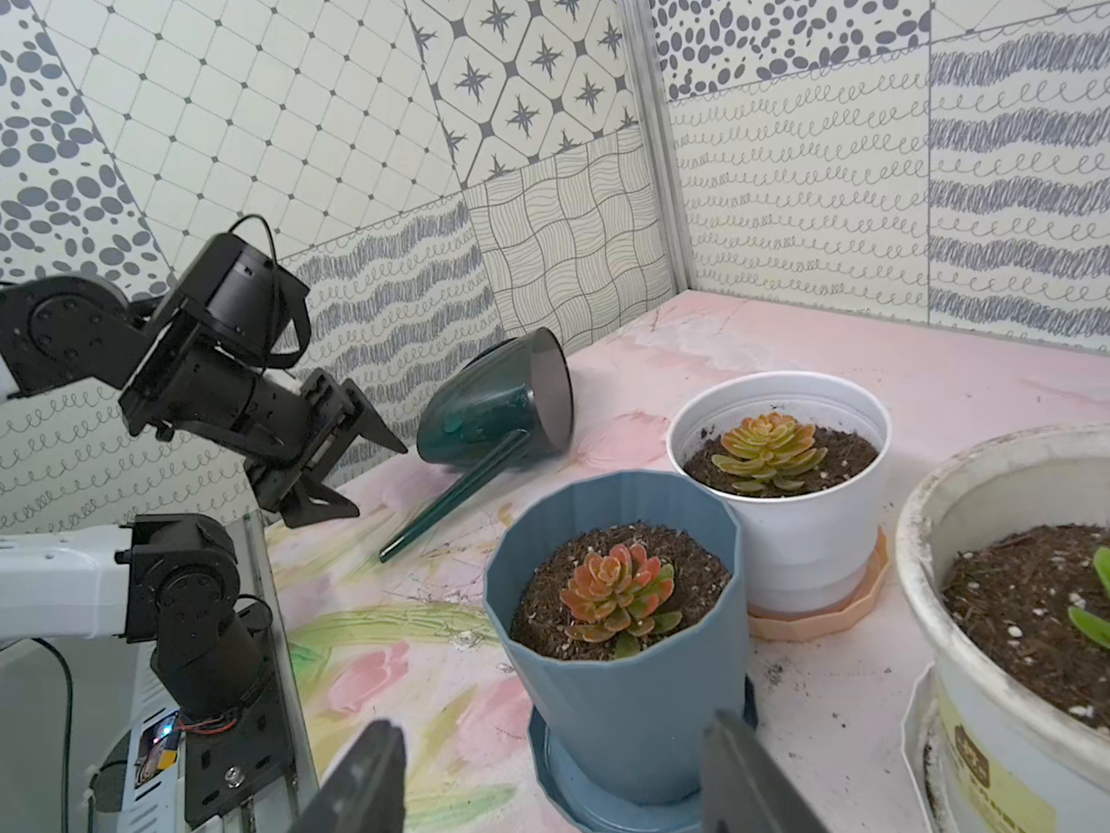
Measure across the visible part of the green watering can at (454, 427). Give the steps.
Actual span ≈ 11.3 cm
Edge pixels: (434, 394), (488, 481)
Span in the image = √((488 - 434)² + (481 - 394)²) = 102 px
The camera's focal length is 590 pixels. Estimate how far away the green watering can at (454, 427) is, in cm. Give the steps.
Depth = focal length × actual span / span in the image = 590 × 11.3 / 102 = 65.4 cm
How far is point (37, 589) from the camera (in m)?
0.361
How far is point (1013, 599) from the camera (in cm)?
24.1
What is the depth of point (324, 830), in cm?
7.0
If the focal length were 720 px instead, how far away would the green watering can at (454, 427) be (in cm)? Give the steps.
Depth = focal length × actual span / span in the image = 720 × 11.3 / 102 = 79.8 cm
